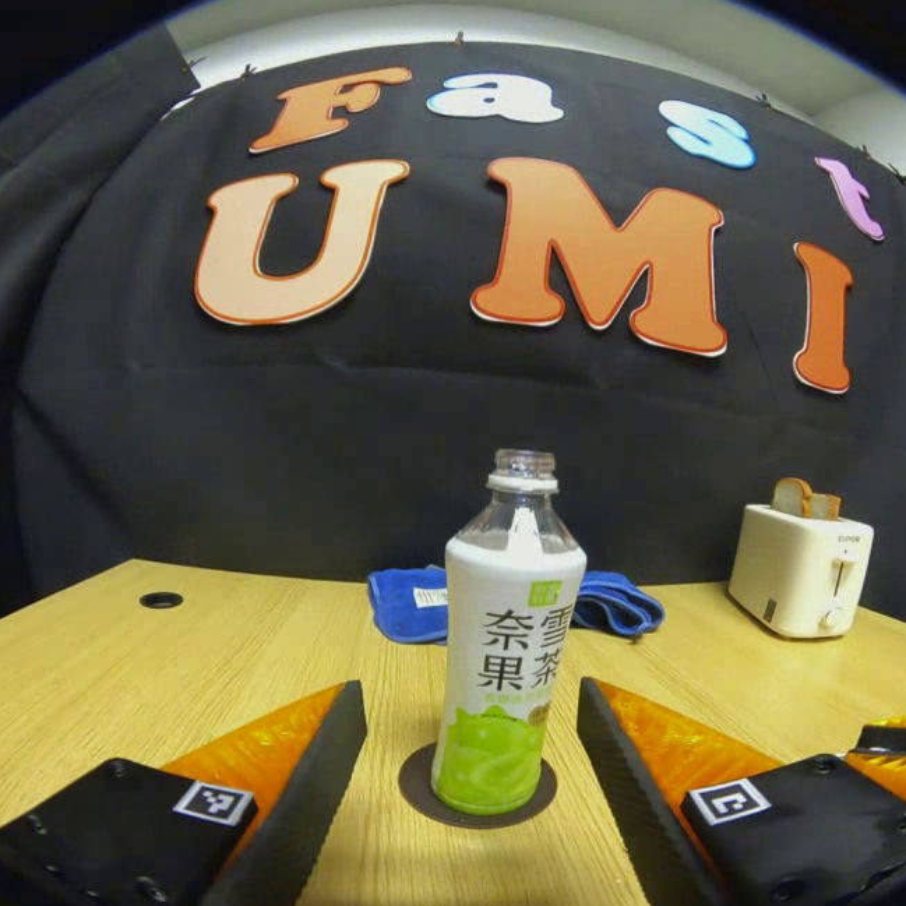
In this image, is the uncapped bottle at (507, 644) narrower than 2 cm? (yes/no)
No
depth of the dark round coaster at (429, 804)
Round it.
Around 20 cm
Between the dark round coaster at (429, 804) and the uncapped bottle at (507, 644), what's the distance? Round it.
Around 15 cm
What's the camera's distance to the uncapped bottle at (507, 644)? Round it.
Around 17 cm
